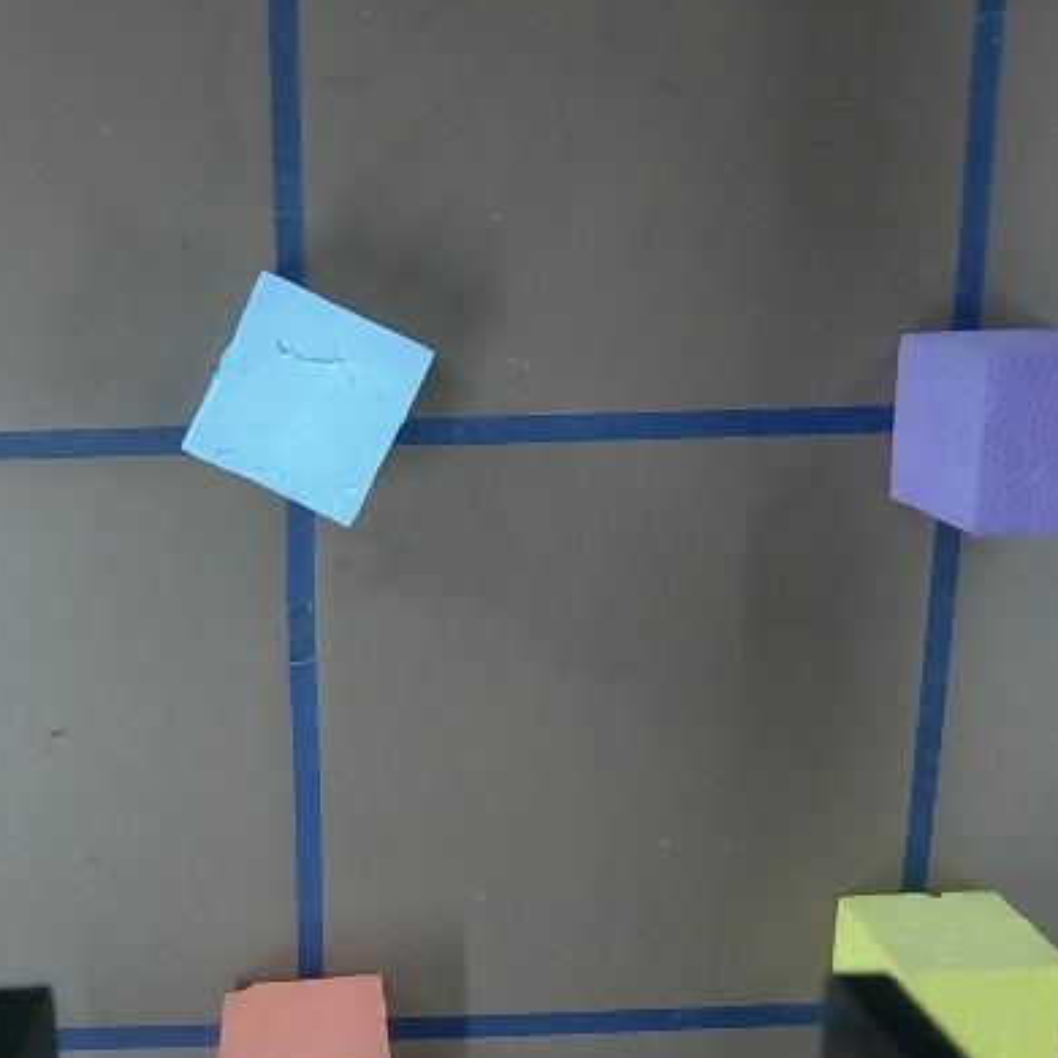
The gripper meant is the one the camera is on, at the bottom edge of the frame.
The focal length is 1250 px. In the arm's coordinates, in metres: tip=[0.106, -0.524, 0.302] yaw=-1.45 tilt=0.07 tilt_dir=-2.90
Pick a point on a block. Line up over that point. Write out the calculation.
Block: pixel (1029, 432)
Where the gripper would land: (367, 575)
Offset right in the image ≈ 0.205 m
Offset up in the image ≈ 0.053 m
Image right, in the arm's axes = (cos(yaw), sin(yaw)) = (cos(-1.45), sin(-1.45)) = (0.121, -0.993)
Image up, in the arm's axes = (-sin(yaw), cos(yaw)) = (0.993, 0.121)
Move = offset right × image right + offset up × image up = 0.205 × (0.121, -0.993) + 0.053 × (0.993, 0.121) = (0.077, -0.197) m
Target = tip + move = (0.106, -0.524) + (0.077, -0.197) = (0.183, -0.721) m
Length of the move = √(0.077² + (-0.197)²) = 0.212 m
Lined up before the move (within 0.02 m)? 0.212 ≥ 0.02, so no
